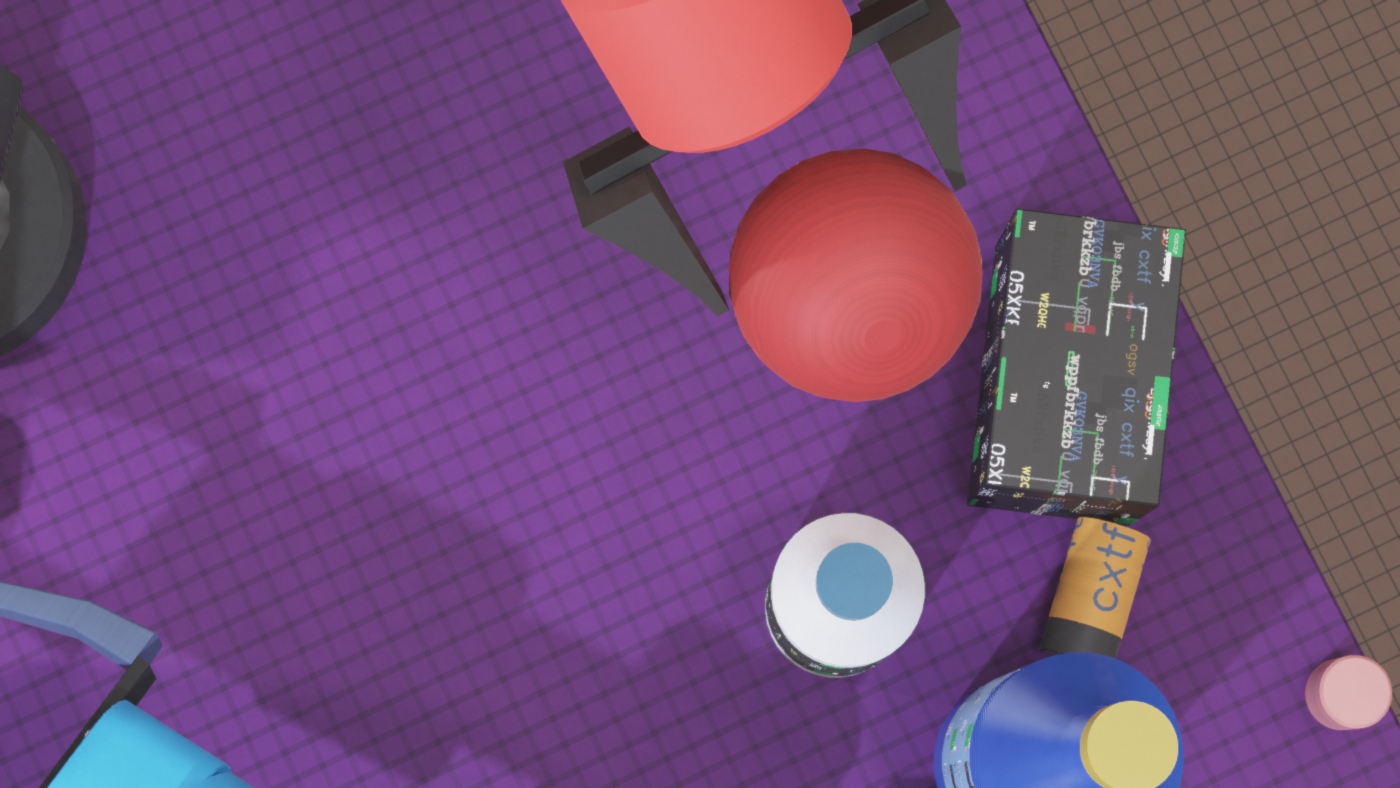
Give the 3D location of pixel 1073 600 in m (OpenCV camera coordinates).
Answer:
(0.162, 0.089, 1.164)

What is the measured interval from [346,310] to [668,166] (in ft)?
0.524

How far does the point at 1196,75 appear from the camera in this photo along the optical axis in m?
2.114

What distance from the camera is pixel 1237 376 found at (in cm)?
207.7

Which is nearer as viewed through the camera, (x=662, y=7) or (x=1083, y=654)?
(x=662, y=7)

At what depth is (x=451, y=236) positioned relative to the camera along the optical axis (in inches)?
47.93

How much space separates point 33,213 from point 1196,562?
0.537 metres

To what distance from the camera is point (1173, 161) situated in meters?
2.103

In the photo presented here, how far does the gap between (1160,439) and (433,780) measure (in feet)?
1.144

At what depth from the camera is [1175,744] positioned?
885 mm

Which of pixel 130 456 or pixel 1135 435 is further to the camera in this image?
pixel 130 456

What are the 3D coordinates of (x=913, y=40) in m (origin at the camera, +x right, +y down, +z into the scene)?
(0.065, -0.108, 0.818)

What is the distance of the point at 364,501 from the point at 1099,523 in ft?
1.066

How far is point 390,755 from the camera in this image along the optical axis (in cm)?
118.1

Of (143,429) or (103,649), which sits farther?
(143,429)

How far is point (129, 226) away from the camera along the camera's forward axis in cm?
121.7

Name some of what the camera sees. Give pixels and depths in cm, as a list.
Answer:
- bottle (1062,730): 94.8 cm
- cylinder (1348,693): 115.8 cm

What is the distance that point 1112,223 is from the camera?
1140 millimetres
